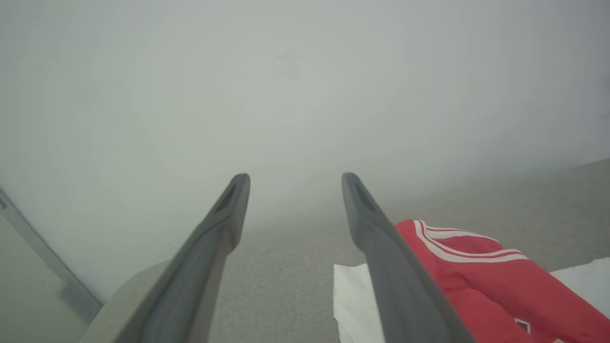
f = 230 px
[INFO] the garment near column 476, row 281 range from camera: 0.231 m.
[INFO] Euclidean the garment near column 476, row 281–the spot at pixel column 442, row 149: 0.350 m.
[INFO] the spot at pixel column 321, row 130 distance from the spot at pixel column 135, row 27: 0.389 m.
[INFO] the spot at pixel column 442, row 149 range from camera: 0.515 m.
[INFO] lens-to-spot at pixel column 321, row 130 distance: 0.488 m.
